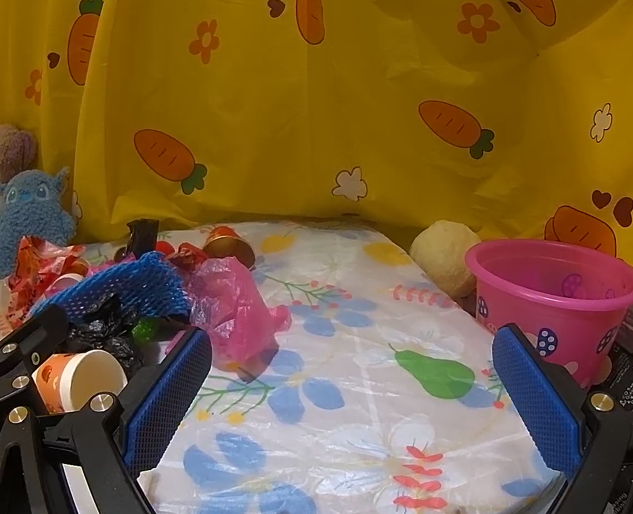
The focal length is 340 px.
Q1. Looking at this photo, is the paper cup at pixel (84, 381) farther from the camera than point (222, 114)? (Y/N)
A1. N

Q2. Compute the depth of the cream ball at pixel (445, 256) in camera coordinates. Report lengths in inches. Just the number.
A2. 21

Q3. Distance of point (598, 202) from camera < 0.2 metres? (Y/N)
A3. N

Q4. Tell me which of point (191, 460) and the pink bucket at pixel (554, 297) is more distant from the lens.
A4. pink bucket at pixel (554, 297)

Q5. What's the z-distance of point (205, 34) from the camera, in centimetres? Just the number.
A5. 50

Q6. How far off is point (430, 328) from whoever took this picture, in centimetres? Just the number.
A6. 36

